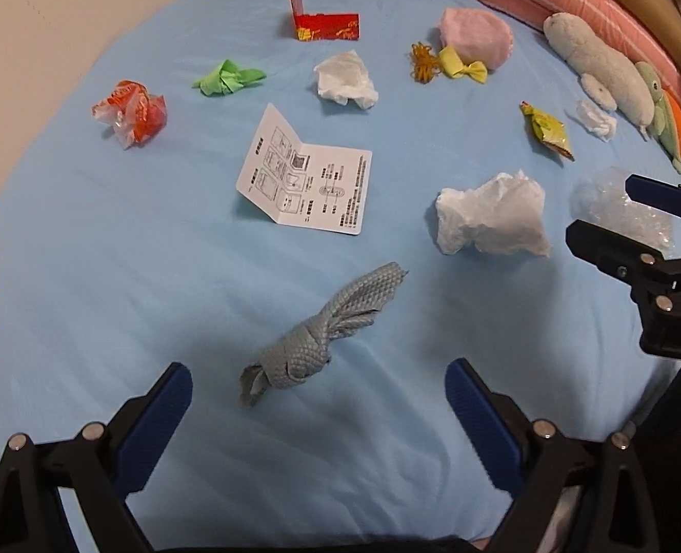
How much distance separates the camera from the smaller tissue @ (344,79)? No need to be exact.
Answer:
The estimated depth of the smaller tissue @ (344,79) from the camera is 28 centimeters.
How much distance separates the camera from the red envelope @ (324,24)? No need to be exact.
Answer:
The estimated depth of the red envelope @ (324,24) from the camera is 35 centimeters.
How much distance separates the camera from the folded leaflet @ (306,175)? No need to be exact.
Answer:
The estimated depth of the folded leaflet @ (306,175) from the camera is 27 centimeters.
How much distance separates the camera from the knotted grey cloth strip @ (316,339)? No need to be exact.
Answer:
The estimated depth of the knotted grey cloth strip @ (316,339) from the camera is 21 centimeters.
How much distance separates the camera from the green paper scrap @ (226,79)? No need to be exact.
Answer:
The estimated depth of the green paper scrap @ (226,79) from the camera is 29 centimeters.
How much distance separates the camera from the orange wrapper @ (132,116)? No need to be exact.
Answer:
The estimated depth of the orange wrapper @ (132,116) from the camera is 25 centimeters.
